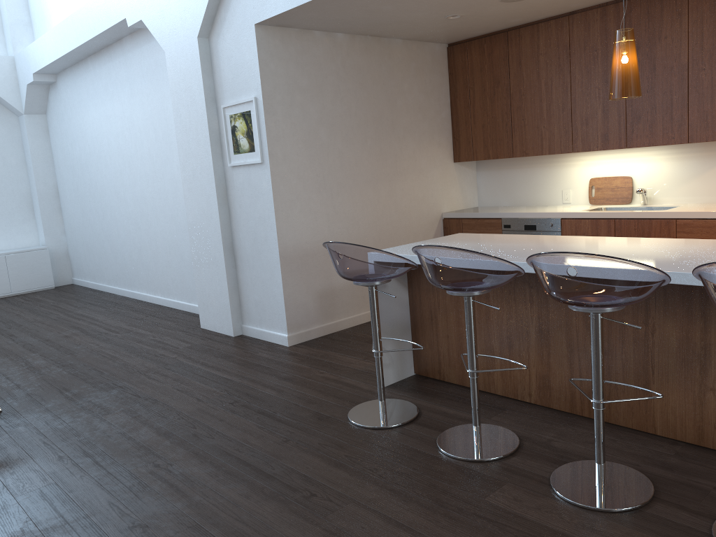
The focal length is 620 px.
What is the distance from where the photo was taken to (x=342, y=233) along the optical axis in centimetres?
535

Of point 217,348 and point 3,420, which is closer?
point 3,420

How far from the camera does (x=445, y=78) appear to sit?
20.1 ft

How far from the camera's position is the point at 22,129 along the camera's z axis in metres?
9.11

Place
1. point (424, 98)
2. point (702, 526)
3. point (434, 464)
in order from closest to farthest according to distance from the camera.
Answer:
point (702, 526) < point (434, 464) < point (424, 98)

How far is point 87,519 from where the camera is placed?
2645 millimetres

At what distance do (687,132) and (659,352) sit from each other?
2492 mm

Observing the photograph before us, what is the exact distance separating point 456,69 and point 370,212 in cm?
175

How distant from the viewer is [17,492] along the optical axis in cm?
294

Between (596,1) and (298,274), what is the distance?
10.5ft

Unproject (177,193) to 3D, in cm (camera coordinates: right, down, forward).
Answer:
(-187, -78, 645)

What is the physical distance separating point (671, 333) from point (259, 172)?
10.6 feet

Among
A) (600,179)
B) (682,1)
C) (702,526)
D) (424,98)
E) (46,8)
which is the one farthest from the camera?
(46,8)

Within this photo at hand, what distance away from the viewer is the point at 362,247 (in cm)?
311

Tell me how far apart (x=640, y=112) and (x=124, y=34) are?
5.19m

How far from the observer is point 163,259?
6978 mm

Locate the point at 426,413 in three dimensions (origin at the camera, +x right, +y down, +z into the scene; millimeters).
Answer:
(379, 807, 3451)

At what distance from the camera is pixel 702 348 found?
2723 mm

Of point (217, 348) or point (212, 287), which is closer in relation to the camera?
point (217, 348)

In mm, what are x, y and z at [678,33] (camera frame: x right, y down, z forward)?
(2356, -1729, 4557)

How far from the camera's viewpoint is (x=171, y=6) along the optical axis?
5299 mm

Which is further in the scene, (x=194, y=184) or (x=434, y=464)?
(x=194, y=184)

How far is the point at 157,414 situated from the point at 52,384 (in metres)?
1.30
